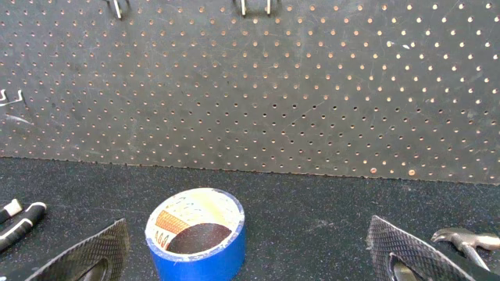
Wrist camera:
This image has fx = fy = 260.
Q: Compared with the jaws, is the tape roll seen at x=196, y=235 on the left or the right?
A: The answer is left.
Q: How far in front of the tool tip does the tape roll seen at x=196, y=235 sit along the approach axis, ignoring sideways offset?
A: Still 12.6 cm.
